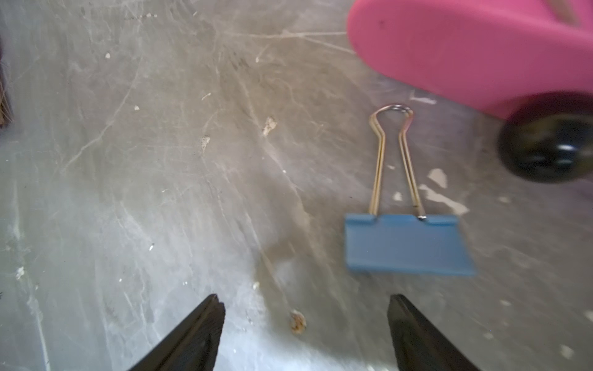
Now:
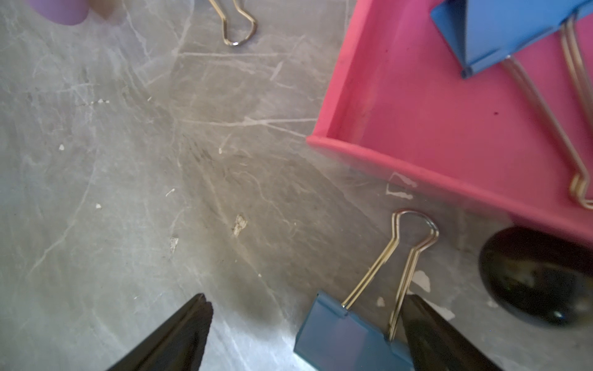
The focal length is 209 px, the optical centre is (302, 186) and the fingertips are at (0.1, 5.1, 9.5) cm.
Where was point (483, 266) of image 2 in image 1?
[501, 147]
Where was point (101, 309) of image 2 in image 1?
[129, 201]
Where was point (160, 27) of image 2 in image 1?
out of view
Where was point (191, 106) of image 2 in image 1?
[233, 20]
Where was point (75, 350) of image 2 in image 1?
[100, 238]
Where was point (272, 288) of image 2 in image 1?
[295, 183]
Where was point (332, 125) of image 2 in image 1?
out of view
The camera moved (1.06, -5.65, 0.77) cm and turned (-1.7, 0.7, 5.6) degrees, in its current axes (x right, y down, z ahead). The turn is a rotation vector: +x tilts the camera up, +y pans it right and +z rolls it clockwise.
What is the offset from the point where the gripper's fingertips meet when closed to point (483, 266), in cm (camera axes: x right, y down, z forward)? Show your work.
Same point in image 1: (501, 147)
Lens distortion: small
Without the rotation = (501, 147) rotated by (1.7, -0.7, -5.6) degrees = (493, 122)
Disparity in y = 122 - 266 = -144 px
Pixels from centre = 122 - 186 = -64 px
Depth = (focal length * move down - pixels from centre * move ahead) / disparity = (209 * (-5.65) - (-64) * 0.77) / (-144) = (-1180.85 - (-49.28)) / (-144) = -1131.57 / (-144) = 7.9 cm
Right of the camera ≈ 6.8 cm
Down from the camera ≈ 2.8 cm
Offset = (right, down, depth) - fingertips = (6.8, 2.8, 7.9) - (0.1, 5.1, 9.5) = (6.7, -2.3, -1.6) cm
Between the fingers? no
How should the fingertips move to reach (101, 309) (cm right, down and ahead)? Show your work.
Same point in image 1: (129, 201)
Lens distortion: small
Without the rotation = (129, 201) rotated by (1.7, -0.7, -5.6) degrees = (127, 212)
Disparity in y = 212 - 309 = -97 px
Pixels from centre = 212 - 186 = 26 px
Depth = (focal length * move down - pixels from centre * move ahead) / disparity = (209 * (-5.65) - 26 * 0.77) / (-97) = (-1180.85 - 20.02) / (-97) = -1200.87 / (-97) = 12.4 cm
Right of the camera ≈ -12.0 cm
Down from the camera ≈ 6.9 cm
Offset = (right, down, depth) - fingertips = (-12.0, 6.9, 12.4) - (0.1, 5.1, 9.5) = (-12.1, 1.8, 2.9) cm
Between the fingers? no
